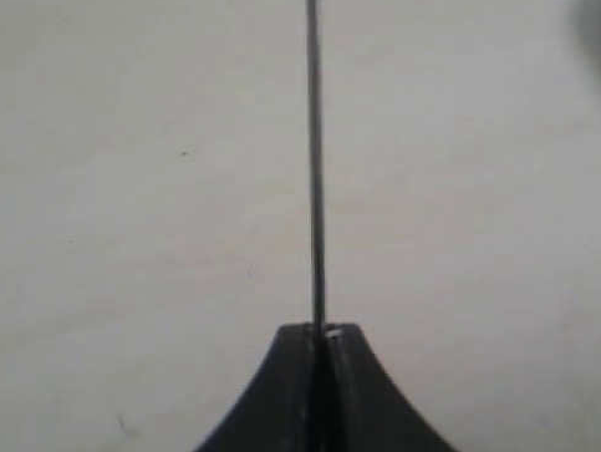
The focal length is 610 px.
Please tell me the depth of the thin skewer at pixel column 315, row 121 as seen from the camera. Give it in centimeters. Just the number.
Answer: 25.7
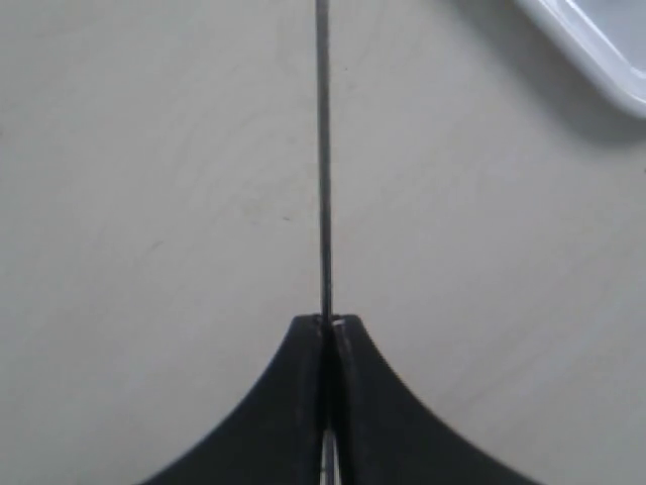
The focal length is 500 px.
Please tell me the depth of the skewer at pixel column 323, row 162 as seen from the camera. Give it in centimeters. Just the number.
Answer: 20.0
